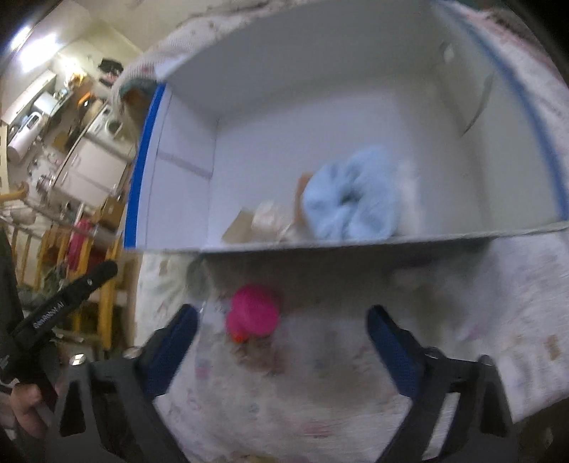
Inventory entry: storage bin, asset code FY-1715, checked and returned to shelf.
### Camera distance of the pink soft toy seen at <253, 313>? (Unit: cm)
approx. 17.1 cm

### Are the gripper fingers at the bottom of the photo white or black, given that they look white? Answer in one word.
Black

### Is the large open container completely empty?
No, there are a few items inside it.

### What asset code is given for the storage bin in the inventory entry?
The storage bin's asset code is FY-1715.

### what is distance of pixel <223, 285> to the camera
(Unit: cm)
approx. 24.0 cm

### how much behind pixel <285, 349> is pixel <186, 360>
(Unit: cm)
approx. 3.9 cm

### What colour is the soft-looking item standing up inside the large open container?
It is light blue.

### Quick one: depth of pixel <136, 216>? (Unit: cm)
approx. 18.3 cm

